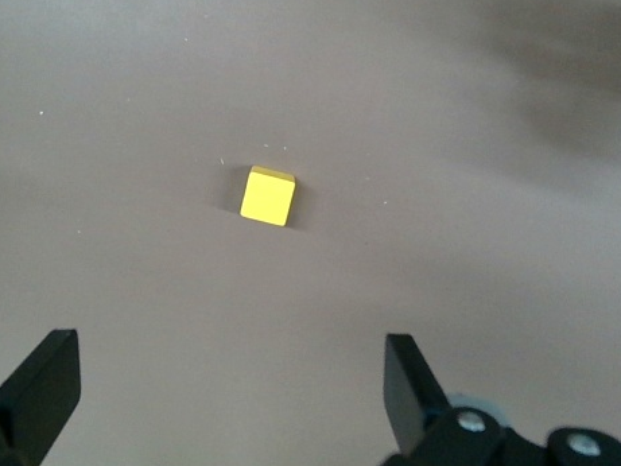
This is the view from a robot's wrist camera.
Distance from the claw tips to the block at <270, 197> is estimated at 0.391 m.
